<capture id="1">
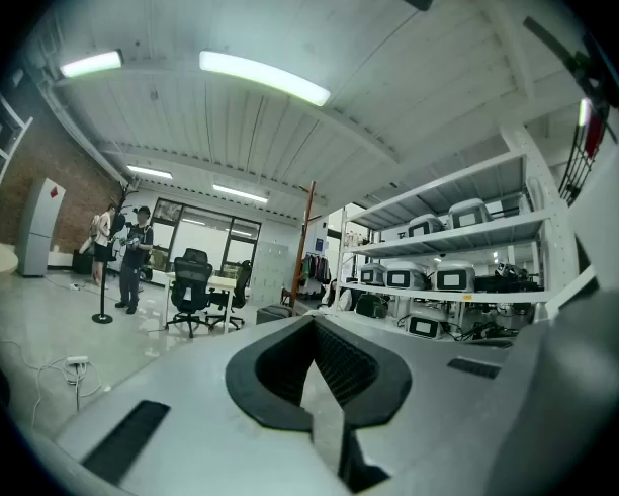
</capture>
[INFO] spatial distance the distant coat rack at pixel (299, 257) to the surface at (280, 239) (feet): 12.3
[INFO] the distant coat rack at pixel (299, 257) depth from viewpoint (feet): 2.9
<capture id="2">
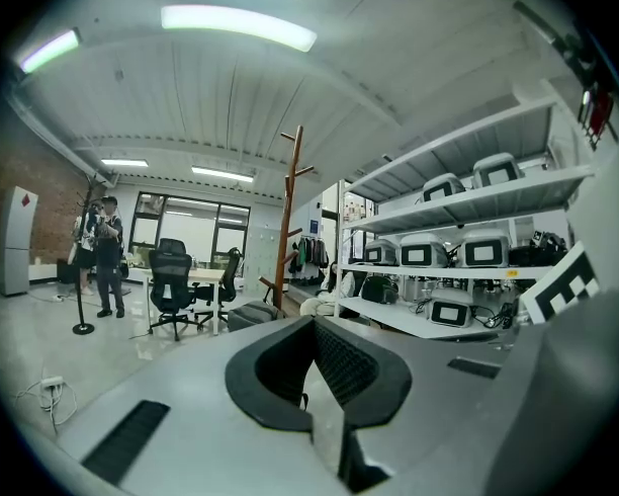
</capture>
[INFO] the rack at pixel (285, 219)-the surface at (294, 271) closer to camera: rack at pixel (285, 219)
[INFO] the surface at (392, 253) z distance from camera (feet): 4.2
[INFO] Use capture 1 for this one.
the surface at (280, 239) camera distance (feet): 14.9
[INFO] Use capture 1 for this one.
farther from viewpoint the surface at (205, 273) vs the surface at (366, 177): surface at (366, 177)
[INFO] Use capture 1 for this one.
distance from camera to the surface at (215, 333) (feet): 5.9
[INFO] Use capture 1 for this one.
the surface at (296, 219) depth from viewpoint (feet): 16.0
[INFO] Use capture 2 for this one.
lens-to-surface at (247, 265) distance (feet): 11.8
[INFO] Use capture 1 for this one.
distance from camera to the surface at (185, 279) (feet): 5.2
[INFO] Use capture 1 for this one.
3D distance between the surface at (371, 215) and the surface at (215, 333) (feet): 8.4
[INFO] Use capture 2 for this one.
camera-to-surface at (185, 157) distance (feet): 7.3
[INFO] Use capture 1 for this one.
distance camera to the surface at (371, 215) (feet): 5.3
